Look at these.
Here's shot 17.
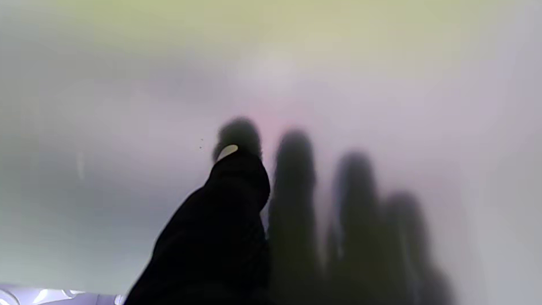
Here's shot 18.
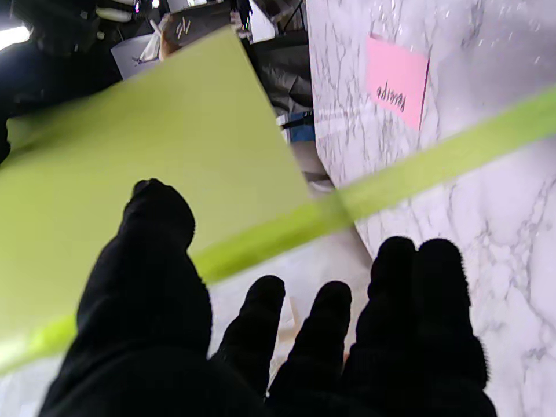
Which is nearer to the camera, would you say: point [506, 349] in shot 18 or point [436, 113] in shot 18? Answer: point [506, 349] in shot 18
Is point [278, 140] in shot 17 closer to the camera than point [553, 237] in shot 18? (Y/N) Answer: Y
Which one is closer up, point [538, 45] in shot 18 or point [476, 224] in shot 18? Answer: point [538, 45] in shot 18
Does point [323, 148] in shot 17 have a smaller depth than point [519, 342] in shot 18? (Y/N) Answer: Y
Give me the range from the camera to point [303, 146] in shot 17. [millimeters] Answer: 132 mm
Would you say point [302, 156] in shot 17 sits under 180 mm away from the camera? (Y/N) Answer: Y
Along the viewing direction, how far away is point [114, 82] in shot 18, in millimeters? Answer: 258 mm
